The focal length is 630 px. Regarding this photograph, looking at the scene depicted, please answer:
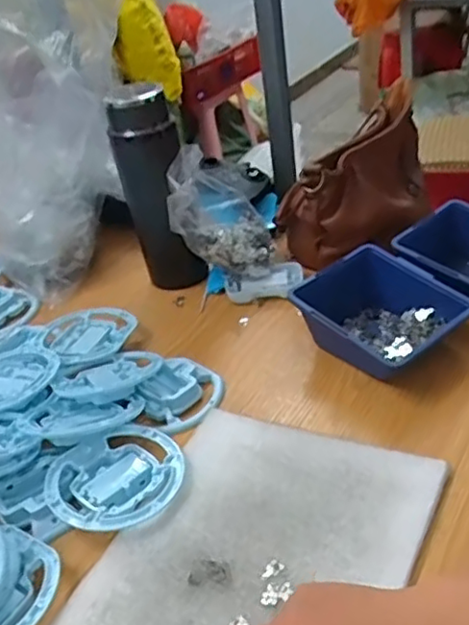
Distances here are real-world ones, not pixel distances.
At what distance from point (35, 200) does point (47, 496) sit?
396mm

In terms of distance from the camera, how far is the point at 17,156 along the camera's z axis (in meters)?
0.752

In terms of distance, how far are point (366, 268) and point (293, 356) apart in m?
0.115

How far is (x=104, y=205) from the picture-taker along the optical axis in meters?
0.881

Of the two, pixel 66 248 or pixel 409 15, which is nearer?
pixel 66 248

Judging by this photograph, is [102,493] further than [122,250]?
No

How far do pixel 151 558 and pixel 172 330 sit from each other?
0.952 feet

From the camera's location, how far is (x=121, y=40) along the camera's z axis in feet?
6.292

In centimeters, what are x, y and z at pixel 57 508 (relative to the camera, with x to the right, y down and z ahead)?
(-13.3, 14.9, 47.9)

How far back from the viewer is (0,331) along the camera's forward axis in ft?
2.394

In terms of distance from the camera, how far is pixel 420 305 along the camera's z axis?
607 mm

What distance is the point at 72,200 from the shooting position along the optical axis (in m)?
0.792

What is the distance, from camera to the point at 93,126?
79.3 centimetres

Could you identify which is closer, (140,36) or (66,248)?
(66,248)

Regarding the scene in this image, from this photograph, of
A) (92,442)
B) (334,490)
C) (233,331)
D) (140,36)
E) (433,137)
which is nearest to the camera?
(334,490)

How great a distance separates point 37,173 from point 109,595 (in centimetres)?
50.9

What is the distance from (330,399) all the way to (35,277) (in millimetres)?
412

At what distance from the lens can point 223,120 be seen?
242.8 cm

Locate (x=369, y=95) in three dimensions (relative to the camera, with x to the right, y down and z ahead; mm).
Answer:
(591, -939, 2753)

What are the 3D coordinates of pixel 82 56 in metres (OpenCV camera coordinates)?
(-0.173, -0.294, 0.760)

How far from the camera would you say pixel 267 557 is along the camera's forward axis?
1.416 feet

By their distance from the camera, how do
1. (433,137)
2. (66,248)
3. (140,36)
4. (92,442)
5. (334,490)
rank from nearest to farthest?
(334,490) < (92,442) < (66,248) < (433,137) < (140,36)

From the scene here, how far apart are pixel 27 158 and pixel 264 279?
0.308m
